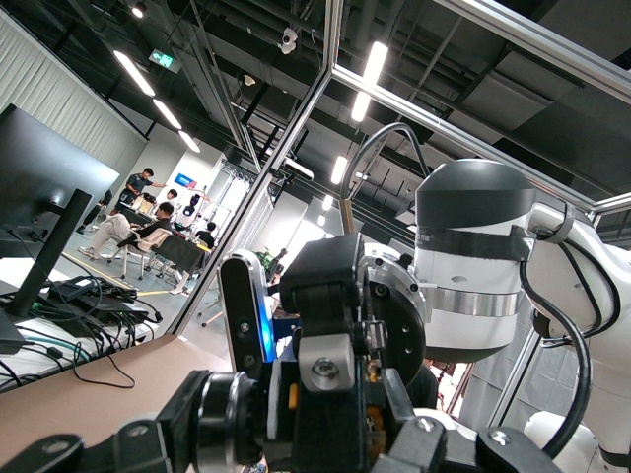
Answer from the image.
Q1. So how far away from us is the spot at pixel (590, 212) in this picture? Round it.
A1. 144 centimeters

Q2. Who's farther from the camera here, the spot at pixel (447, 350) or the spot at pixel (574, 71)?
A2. the spot at pixel (574, 71)

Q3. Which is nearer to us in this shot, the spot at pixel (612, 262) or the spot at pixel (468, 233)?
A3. the spot at pixel (468, 233)

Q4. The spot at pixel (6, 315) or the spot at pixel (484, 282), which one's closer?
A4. the spot at pixel (484, 282)

